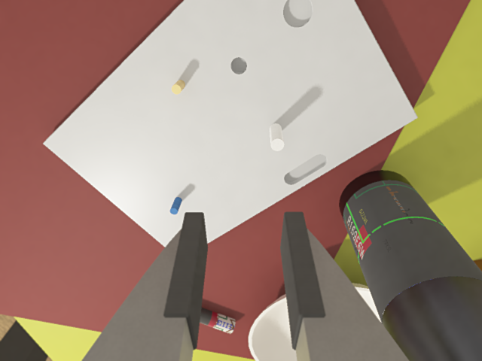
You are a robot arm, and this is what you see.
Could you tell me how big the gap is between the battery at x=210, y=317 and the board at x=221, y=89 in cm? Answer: 7 cm
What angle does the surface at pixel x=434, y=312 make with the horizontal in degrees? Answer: 88°
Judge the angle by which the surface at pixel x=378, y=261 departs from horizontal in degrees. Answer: 90°
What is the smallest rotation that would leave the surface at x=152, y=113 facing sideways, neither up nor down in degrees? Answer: 90°
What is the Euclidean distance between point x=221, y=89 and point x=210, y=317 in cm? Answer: 23 cm
